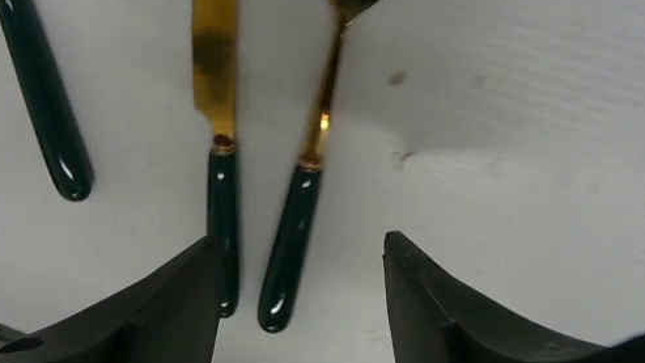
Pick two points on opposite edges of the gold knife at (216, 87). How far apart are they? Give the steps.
Physical size: about 1.5 cm
Endpoints: (194, 87), (235, 87)
Size in the image = 235 - 194 = 41 px
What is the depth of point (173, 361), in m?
0.09
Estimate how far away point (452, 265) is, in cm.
19.4
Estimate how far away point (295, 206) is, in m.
0.19
